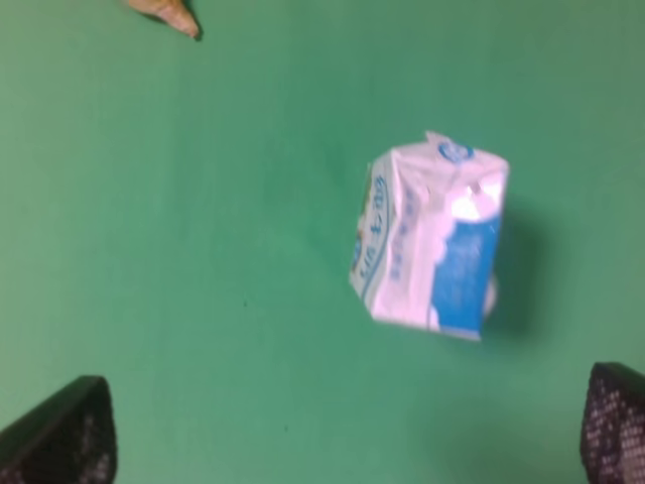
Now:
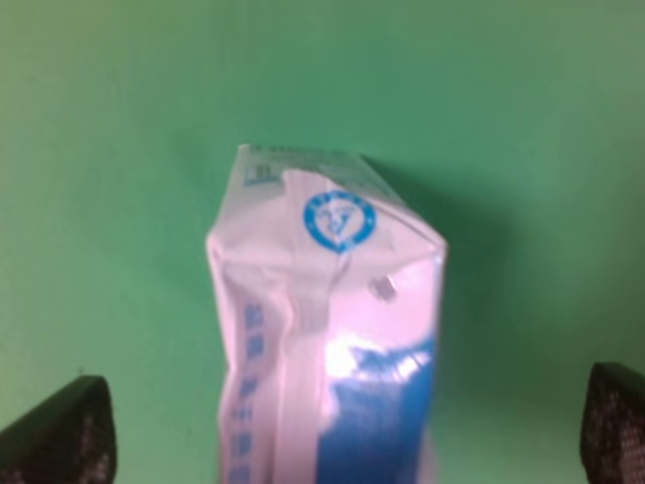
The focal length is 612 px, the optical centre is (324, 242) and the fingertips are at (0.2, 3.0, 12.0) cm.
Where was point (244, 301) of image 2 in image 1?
[406, 187]
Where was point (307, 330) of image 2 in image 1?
[433, 209]
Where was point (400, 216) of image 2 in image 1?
[485, 153]
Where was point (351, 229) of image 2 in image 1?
[461, 155]
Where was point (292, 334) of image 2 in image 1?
[426, 209]
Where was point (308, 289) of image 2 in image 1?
[436, 186]
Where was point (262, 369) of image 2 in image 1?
[410, 224]
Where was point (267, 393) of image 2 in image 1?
[411, 237]
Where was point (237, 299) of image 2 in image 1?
[403, 185]
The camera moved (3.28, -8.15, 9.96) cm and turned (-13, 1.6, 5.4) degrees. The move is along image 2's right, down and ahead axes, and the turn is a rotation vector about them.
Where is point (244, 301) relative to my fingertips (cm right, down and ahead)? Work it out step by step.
Same point in image 1: (406, 187)
Lens distortion: small
Without the rotation = (406, 187) rotated by (13, -1.6, -5.4) degrees = (380, 35)
Disparity in y = 35 - 301 = -266 px
Pixels from centre = 35 - 242 = -207 px
Depth = (focal length · move down - pixels from centre · move ahead) / disparity = (612 · (-8.15) - (-207) · 9.96) / (-266) = (-4987.8 - (-2061.72)) / (-266) = -2926.08 / (-266) = 11.0 cm
Right of the camera = (x - centre x) · depth / focal length = (244 - 324) · 11.0 / 612 = -1.4 cm
Down from the camera = (y - centre y) · depth / focal length = (301 - 242) · 11.0 / 612 = 1.1 cm
Offset = (right, down, depth) - fingertips = (-1.4, 1.1, 11.0) - (0.2, 3.0, 12.0) = (-1.6, -1.9, -1.0) cm
Would the fingertips close on that exact spot? no
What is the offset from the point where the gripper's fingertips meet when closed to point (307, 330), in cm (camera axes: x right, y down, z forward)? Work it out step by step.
Same point in image 1: (433, 209)
Lens distortion: small
Without the rotation = (433, 209) rotated by (13, -1.6, -5.4) degrees = (409, 56)
Disparity in y = 56 - 330 = -274 px
Pixels from centre = 56 - 242 = -186 px
Depth = (focal length · move down - pixels from centre · move ahead) / disparity = (612 · (-8.15) - (-186) · 9.96) / (-274) = (-4987.8 - (-1852.56)) / (-274) = -3135.24 / (-274) = 11.4 cm
Right of the camera = (x - centre x) · depth / focal length = (307 - 324) · 11.4 / 612 = -0.3 cm
Down from the camera = (y - centre y) · depth / focal length = (330 - 242) · 11.4 / 612 = 1.6 cm
Offset = (right, down, depth) - fingertips = (-0.3, 1.6, 11.4) - (0.2, 3.0, 12.0) = (-0.5, -1.4, -0.6) cm
Would the fingertips close on that exact spot? maybe
